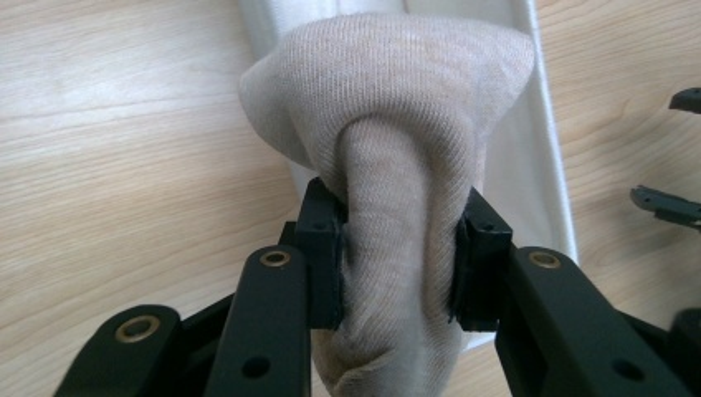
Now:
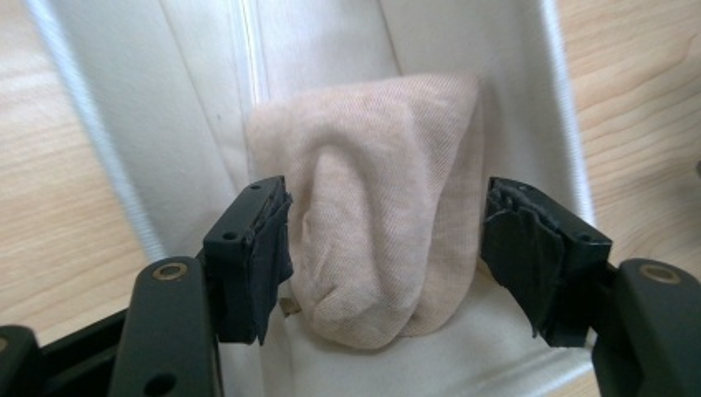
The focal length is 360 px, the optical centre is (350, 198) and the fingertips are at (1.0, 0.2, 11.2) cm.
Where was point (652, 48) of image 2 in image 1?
[598, 108]
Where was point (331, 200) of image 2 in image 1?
[384, 209]
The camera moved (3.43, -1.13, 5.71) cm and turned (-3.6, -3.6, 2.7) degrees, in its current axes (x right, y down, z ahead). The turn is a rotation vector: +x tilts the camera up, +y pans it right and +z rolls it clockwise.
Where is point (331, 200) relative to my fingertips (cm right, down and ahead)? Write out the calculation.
Same point in image 1: (384, 209)
Lens distortion: small
Corrected for the turn = (384, 209) rotated by (3.6, 3.6, -2.7) degrees = (407, 184)
Disparity in x = 407 - 331 = 76 px
Pixels from centre = 407 - 350 = 57 px
Depth = (focal length * move right - pixels from centre * move ahead) / disparity = (360 * 3.43 - 57 * 5.71) / 76 = (1234.8 - 325.47) / 76 = 909.33 / 76 = 12.0 cm
Right of the camera = (x - centre x) * depth / focal length = (331 - 350) * 12.0 / 360 = -0.6 cm
Down from the camera = (y - centre y) * depth / focal length = (200 - 198) * 12.0 / 360 = 0.1 cm
Offset = (right, down, depth) - fingertips = (-0.6, 0.1, 12.0) - (1.0, 0.2, 11.2) = (-1.6, -0.1, 0.8) cm
Would the fingertips close on that exact spot? maybe
